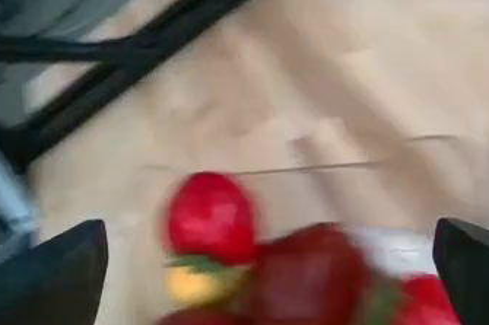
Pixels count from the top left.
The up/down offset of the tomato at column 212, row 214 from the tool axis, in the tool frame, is 0.082 m down.
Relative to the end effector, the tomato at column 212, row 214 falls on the left.
